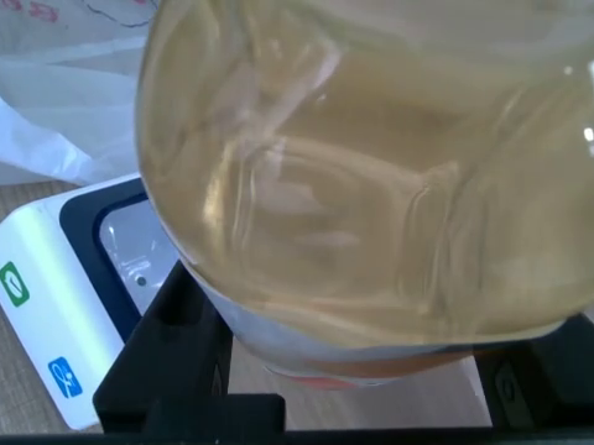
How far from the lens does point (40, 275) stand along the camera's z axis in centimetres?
16.3

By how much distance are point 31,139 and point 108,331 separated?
0.090m

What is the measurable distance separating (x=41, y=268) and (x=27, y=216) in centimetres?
2.2

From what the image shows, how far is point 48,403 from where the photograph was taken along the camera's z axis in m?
0.190

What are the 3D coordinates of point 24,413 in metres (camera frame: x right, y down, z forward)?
(-0.123, 0.086, 0.183)

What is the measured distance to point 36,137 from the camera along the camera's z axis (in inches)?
6.99

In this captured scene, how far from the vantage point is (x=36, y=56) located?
24.5 cm

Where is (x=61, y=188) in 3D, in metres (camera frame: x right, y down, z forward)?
(-0.126, -0.018, 0.218)

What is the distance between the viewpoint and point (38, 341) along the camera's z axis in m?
0.177

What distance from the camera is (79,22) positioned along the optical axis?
276 millimetres

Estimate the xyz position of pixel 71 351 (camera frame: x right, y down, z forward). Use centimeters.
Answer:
(-9.4, 5.4, 16.9)

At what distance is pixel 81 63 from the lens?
265 mm

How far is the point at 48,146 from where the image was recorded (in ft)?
0.596

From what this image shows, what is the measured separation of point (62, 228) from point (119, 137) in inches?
3.82

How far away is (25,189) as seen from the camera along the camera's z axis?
207mm

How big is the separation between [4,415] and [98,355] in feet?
0.191
